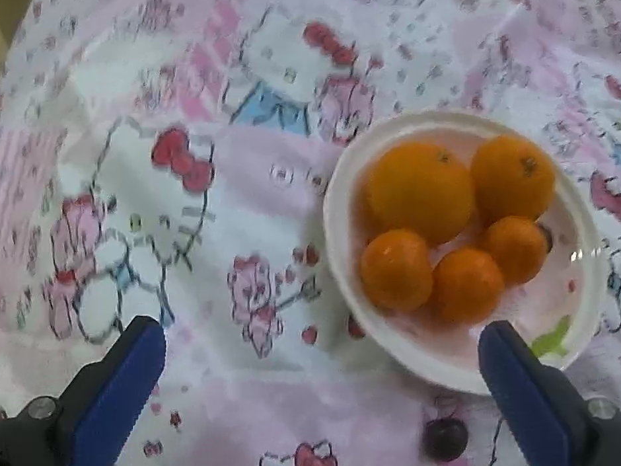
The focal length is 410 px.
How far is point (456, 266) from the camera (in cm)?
20.9
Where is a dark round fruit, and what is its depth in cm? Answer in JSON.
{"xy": [444, 438], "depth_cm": 18.1}
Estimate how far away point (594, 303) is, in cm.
21.8
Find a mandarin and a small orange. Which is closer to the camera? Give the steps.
Mandarin: pixel (514, 176), depth: about 23.0 cm
Small orange: pixel (392, 268), depth: about 20.0 cm
Compare the depths: 20.0 < 23.0
Closer to the camera: small orange
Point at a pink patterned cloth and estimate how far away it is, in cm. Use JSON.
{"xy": [242, 11], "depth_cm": 30.6}
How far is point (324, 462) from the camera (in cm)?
17.7
